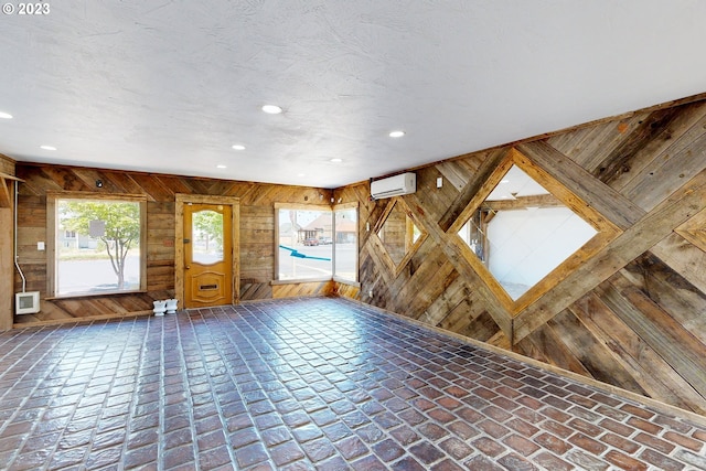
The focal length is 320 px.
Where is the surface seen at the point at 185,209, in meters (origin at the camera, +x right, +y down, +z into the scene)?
(-3.11, -0.49, 6.01)

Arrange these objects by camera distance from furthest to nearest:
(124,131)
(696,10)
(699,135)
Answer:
(124,131)
(699,135)
(696,10)

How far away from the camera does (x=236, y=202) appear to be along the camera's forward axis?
6414 millimetres

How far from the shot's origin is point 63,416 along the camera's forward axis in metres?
2.52

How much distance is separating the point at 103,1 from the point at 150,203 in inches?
193

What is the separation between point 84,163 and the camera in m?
4.97

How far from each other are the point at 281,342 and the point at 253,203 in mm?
3347

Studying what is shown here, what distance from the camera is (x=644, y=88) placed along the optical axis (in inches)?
92.3

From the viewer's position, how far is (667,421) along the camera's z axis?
2453 millimetres

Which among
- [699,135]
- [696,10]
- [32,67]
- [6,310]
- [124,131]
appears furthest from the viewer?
[6,310]

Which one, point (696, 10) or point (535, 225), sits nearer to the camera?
point (696, 10)

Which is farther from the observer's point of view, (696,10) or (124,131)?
(124,131)

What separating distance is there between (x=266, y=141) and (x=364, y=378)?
2.80 metres

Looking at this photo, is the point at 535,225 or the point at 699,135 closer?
the point at 699,135

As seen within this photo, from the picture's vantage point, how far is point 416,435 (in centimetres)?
231

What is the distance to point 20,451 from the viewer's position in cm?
212

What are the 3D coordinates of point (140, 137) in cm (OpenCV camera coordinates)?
(-237, -110, 361)

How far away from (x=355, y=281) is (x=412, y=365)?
3375mm

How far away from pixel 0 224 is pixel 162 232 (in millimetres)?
2008

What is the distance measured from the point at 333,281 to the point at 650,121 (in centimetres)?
602

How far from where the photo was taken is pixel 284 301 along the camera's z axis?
21.9 ft

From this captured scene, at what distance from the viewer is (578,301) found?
317cm

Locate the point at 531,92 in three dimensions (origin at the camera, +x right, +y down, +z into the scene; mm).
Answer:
(1336, -1076, 2422)
